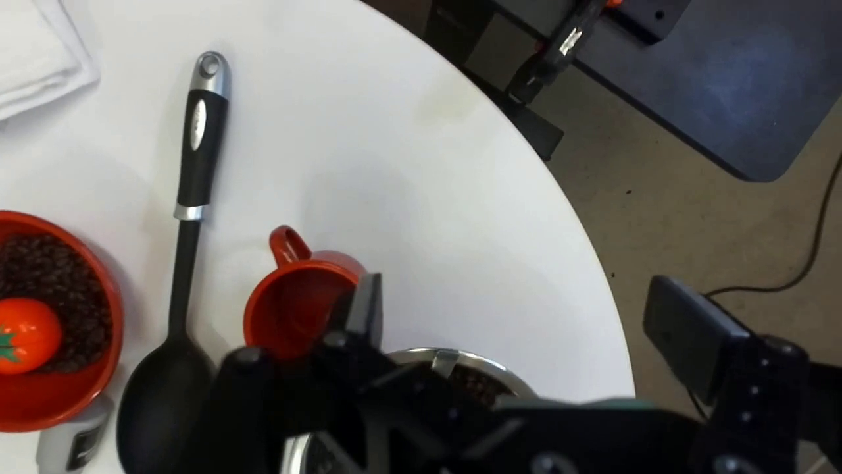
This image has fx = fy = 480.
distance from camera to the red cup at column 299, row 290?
The red cup at column 299, row 290 lies at roughly 15.9 in from the camera.
